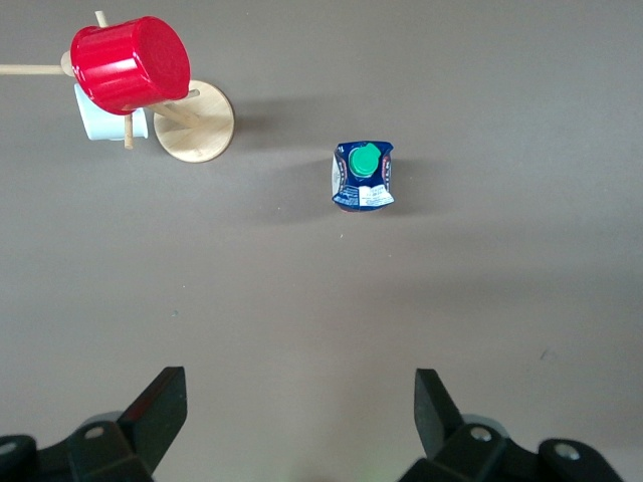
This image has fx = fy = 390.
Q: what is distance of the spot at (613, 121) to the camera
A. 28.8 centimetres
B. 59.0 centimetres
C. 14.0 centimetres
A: B
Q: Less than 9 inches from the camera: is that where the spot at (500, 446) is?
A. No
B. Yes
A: B
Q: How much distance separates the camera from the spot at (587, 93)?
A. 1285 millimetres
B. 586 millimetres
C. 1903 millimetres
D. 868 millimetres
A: B
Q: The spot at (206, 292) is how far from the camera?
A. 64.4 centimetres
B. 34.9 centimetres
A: A
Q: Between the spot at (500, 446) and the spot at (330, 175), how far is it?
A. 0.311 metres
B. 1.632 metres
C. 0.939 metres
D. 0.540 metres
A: D
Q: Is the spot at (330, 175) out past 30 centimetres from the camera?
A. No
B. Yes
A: B
